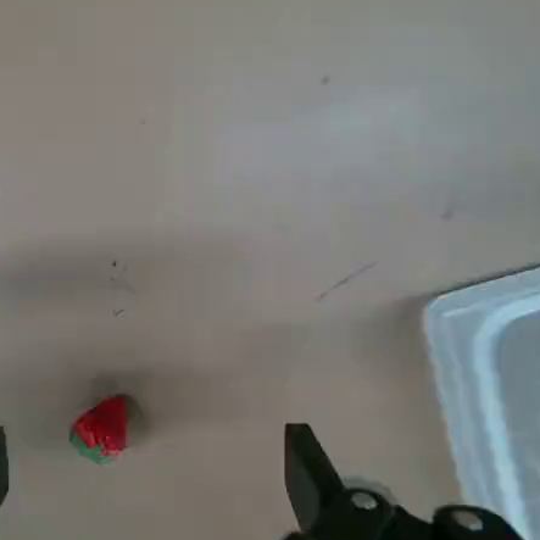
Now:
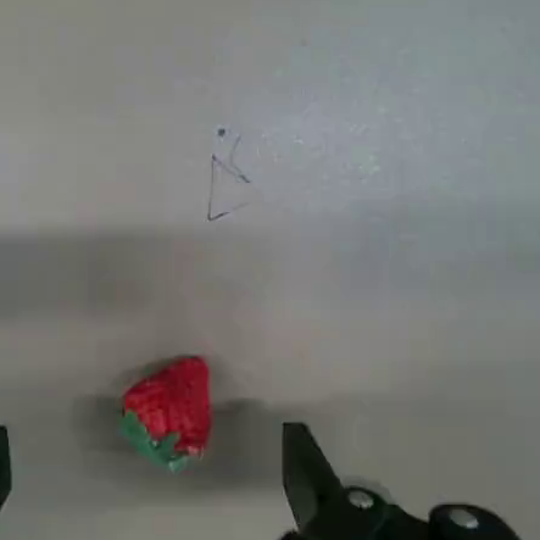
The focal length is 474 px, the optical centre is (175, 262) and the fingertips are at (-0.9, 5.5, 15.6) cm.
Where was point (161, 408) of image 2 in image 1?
[93, 430]
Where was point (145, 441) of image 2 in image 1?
[85, 449]
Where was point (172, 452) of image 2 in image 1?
[102, 455]
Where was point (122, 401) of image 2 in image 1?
[71, 427]
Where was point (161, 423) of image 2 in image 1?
[93, 439]
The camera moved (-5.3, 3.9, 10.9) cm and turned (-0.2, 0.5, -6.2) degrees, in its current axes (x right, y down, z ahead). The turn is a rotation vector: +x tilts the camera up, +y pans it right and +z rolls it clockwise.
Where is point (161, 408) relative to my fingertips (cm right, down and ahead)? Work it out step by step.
In image 1: (93, 430)
Lens distortion: small
Without the rotation = (93, 430) rotated by (0.2, -0.5, 6.2) degrees = (71, 418)
Disparity in x = 71 - 161 = -90 px
Pixels from centre = 71 - 175 = -104 px
Depth = (focal length × move right - pixels from centre × move ahead) / disparity = (474 × (-5.3) - (-104) × 10.9) / (-90) = (-2512.2 - (-1133.6)) / (-90) = -1378.6 / (-90) = 15.3 cm
Right of the camera = (x - centre x) × depth / focal length = (161 - 175) × 15.3 / 474 = -0.5 cm
Down from the camera = (y - centre y) × depth / focal length = (408 - 262) × 15.3 / 474 = 4.7 cm
Offset = (right, down, depth) - fingertips = (-0.5, 4.7, 15.3) - (-0.9, 5.5, 15.6) = (0.4, -0.8, -0.3) cm
Between the fingers? yes
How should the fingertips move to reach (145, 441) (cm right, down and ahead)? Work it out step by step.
In image 1: (85, 449)
Lens distortion: small
Without the rotation = (85, 449) rotated by (0.2, -0.5, 6.2) degrees = (61, 436)
Disparity in x = 61 - 145 = -84 px
Pixels from centre = 61 - 175 = -114 px
Depth = (focal length × move right - pixels from centre × move ahead) / disparity = (474 × (-5.3) - (-114) × 10.9) / (-84) = (-2512.2 - (-1242.6)) / (-84) = -1269.6 / (-84) = 15.1 cm
Right of the camera = (x - centre x) × depth / focal length = (145 - 175) × 15.1 / 474 = -1.0 cm
Down from the camera = (y - centre y) × depth / focal length = (441 - 262) × 15.1 / 474 = 5.7 cm
Offset = (right, down, depth) - fingertips = (-1.0, 5.7, 15.1) - (-0.9, 5.5, 15.6) = (-0.1, 0.2, -0.5) cm
Between the fingers? yes
